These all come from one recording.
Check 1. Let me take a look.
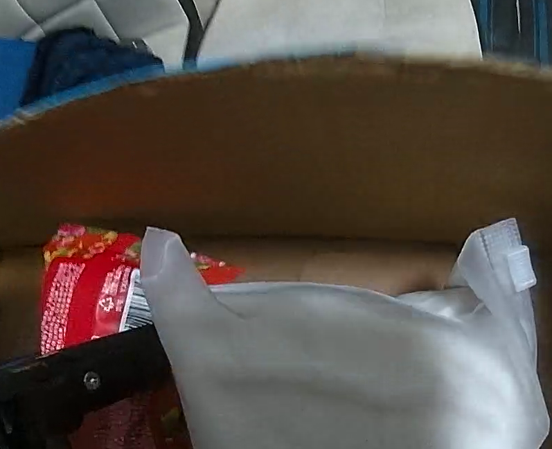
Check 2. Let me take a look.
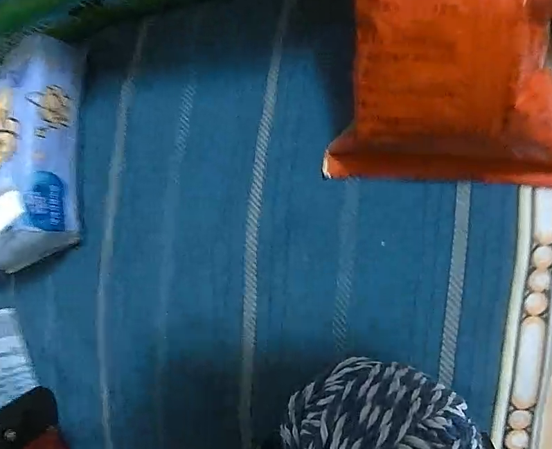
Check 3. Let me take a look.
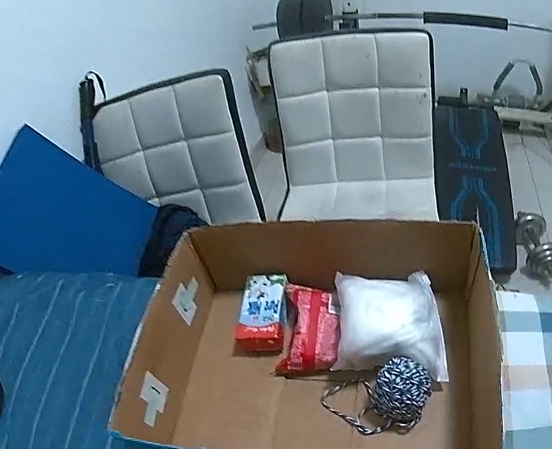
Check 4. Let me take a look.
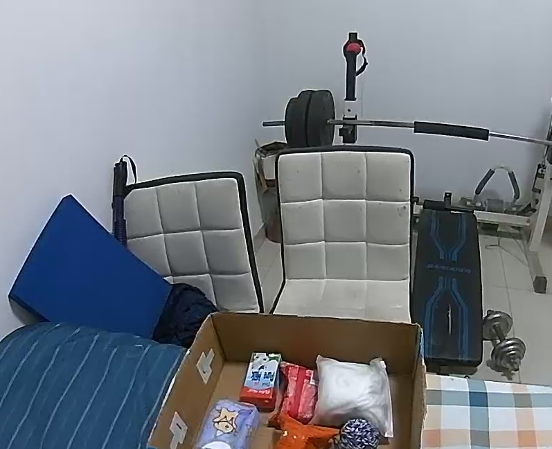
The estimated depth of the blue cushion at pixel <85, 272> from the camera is 38 inches.
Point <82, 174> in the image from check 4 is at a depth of 41 inches.
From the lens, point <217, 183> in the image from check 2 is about 7 inches away.
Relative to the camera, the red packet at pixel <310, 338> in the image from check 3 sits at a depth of 17 inches.
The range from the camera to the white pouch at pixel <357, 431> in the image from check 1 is 3 inches.
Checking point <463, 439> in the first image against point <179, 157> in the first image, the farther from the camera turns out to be point <179, 157> in the first image.
